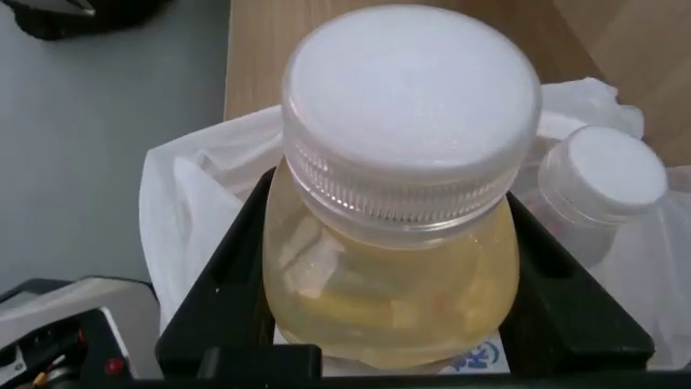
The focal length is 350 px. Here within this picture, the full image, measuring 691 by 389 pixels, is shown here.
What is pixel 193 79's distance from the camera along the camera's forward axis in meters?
1.131

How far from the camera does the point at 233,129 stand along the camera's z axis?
10.23 inches

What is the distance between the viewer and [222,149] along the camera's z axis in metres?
0.259

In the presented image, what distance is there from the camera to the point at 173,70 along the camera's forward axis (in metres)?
1.149

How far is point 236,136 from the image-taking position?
262 mm

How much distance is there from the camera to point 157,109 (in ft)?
3.511
